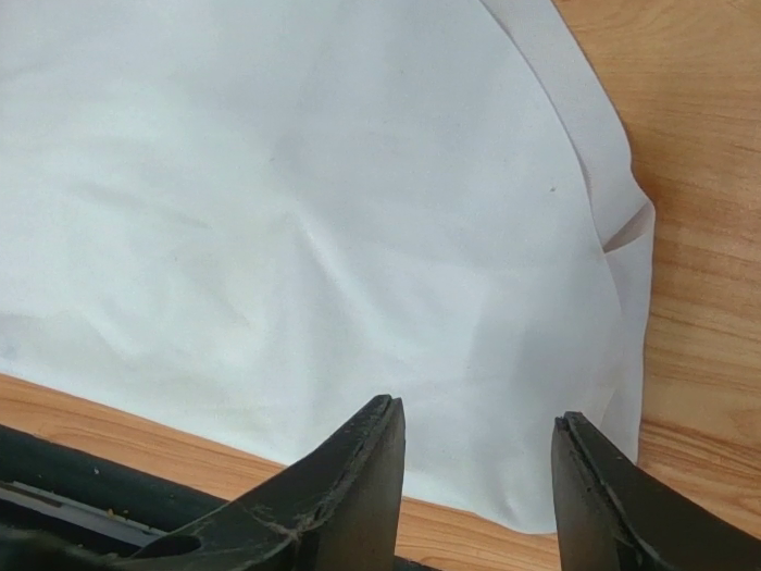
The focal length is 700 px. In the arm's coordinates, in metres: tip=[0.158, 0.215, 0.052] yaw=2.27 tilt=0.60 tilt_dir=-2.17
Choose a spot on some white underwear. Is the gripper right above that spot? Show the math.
White underwear: pixel (251, 201)
Where the gripper would land: (506, 362)
Offset right in the picture ≈ -0.069 m
Offset up in the picture ≈ 0.042 m
Picture right, in the arm's axes = (cos(yaw), sin(yaw)) = (cos(2.27), sin(2.27)) = (-0.644, 0.765)
Picture up, in the arm's axes = (-sin(yaw), cos(yaw)) = (-0.765, -0.644)
Move = offset right · picture right + offset up · picture up = -0.069 · (-0.644, 0.765) + 0.042 · (-0.765, -0.644) = (0.012, -0.080) m
Target = tip + move = (0.158, 0.215) + (0.012, -0.080) = (0.170, 0.135) m
Length of the move = √(0.012² + (-0.080)²) = 0.081 m
Lined up (within 0.02 m)? 0.081 ≥ 0.02, so no
